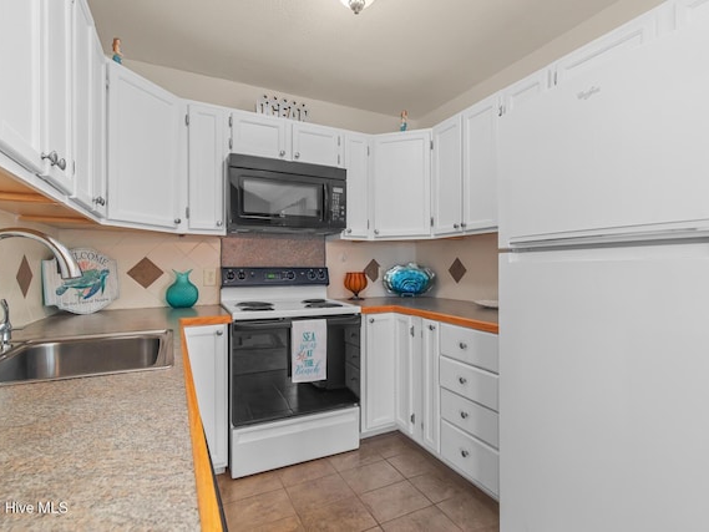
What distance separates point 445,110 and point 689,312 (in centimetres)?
257

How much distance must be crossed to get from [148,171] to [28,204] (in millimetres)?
731

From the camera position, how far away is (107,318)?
75.7 inches

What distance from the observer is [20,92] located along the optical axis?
2.52 feet

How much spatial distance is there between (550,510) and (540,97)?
131 cm

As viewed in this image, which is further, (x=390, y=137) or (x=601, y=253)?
(x=390, y=137)

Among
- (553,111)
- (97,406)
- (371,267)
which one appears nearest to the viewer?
(97,406)

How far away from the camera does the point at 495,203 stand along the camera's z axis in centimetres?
206

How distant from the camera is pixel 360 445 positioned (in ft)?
7.57

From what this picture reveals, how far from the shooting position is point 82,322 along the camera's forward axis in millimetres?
1784

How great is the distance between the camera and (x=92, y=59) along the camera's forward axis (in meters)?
1.46

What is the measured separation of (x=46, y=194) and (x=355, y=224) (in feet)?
6.19

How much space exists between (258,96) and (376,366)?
2.14 metres

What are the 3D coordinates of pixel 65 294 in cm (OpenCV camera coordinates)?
(-160, 16, 199)

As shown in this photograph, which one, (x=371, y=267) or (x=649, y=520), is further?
(x=371, y=267)

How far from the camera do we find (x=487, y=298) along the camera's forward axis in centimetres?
249

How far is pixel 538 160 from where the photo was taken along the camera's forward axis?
118 cm

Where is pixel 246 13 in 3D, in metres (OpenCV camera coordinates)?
(-0.57, -1.33, 1.89)

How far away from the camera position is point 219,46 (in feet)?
7.18

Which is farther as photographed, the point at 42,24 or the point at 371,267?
the point at 371,267

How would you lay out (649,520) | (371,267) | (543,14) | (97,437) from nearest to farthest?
(97,437), (649,520), (543,14), (371,267)

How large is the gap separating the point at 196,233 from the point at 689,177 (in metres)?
2.23

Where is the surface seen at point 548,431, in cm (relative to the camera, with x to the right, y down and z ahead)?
(61, 52, 113)
